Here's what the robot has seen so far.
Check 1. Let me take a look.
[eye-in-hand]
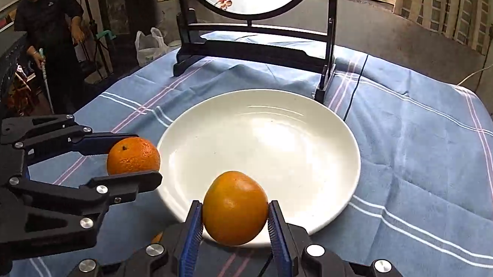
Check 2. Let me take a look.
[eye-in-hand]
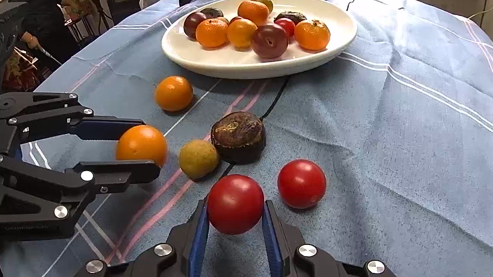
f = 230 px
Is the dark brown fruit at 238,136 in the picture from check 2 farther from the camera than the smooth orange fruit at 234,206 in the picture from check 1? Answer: yes
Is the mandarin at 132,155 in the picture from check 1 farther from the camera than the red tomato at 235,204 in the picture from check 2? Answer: yes
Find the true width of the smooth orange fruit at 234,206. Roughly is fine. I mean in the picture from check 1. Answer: roughly 4 centimeters
